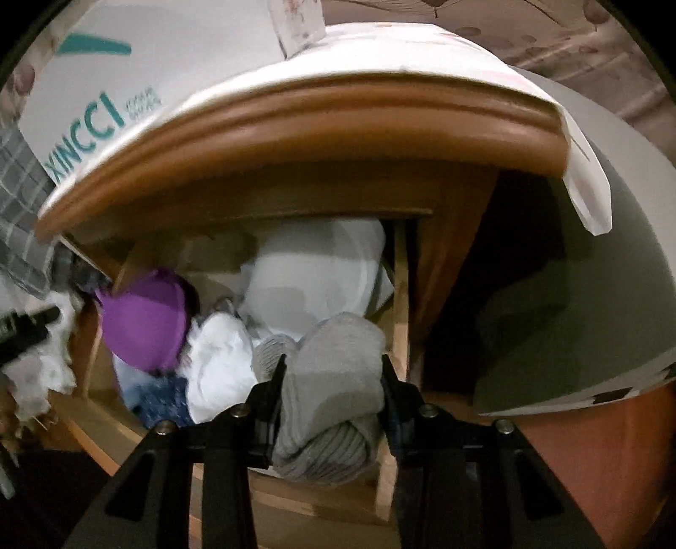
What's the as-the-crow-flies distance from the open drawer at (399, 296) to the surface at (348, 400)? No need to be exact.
12 cm

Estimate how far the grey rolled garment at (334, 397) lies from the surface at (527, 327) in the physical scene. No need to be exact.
23 cm

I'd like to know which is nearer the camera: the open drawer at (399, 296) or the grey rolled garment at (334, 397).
the grey rolled garment

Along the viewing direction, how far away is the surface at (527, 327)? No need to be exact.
21 cm

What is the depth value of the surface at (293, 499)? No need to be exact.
13 cm

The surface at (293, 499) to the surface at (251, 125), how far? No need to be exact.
21 cm

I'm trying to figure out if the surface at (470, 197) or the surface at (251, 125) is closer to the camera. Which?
the surface at (251, 125)

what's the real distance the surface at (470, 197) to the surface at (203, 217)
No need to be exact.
17 cm

